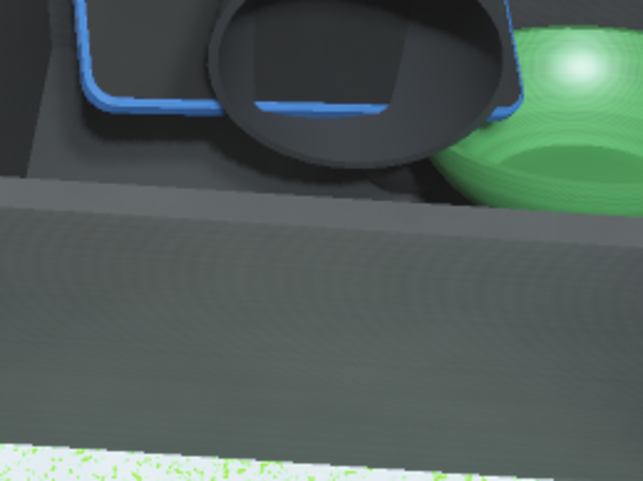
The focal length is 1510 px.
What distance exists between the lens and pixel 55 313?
17.28 inches

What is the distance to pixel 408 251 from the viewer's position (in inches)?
16.28

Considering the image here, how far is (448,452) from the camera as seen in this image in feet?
1.608

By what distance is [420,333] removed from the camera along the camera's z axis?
44.2 centimetres

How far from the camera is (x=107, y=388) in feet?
1.534

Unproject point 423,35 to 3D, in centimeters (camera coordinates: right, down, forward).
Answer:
(3.3, -6.7, 50.0)

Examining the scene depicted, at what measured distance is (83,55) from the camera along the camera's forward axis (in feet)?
1.515

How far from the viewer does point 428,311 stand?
434mm

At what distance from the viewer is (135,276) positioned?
1.393ft

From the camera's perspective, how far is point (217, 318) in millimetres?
439
